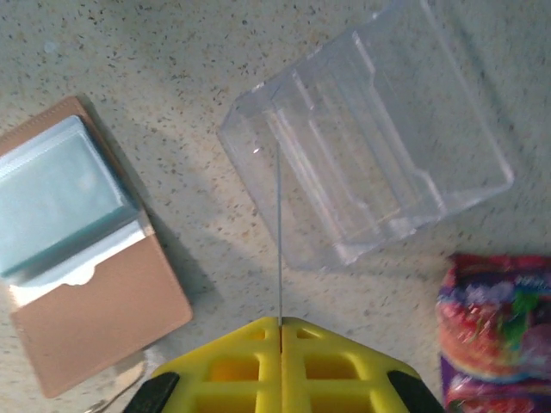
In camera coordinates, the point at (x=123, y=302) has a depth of 8 inches.
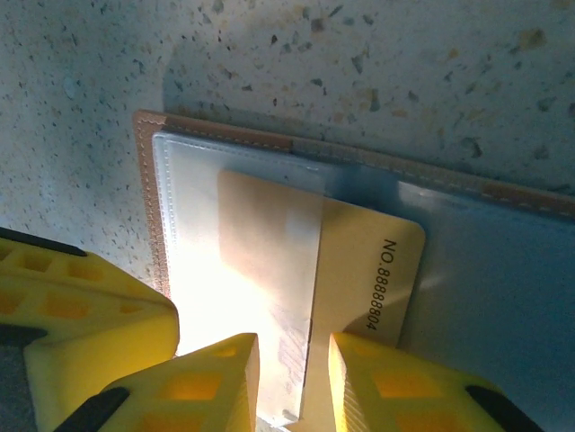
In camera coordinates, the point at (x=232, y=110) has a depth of 4 inches.
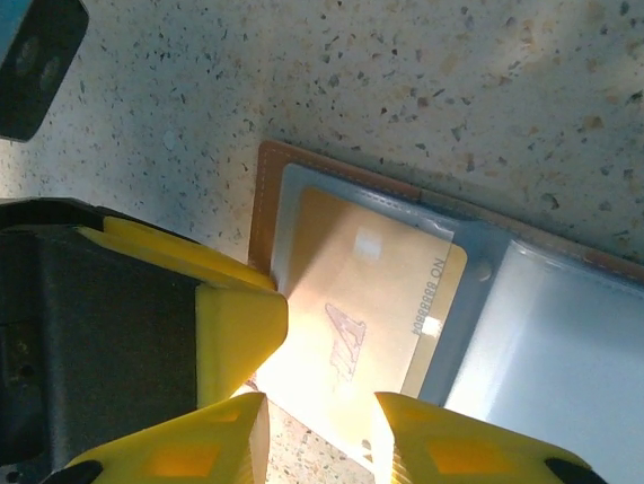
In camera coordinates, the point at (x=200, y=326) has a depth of 4 inches.
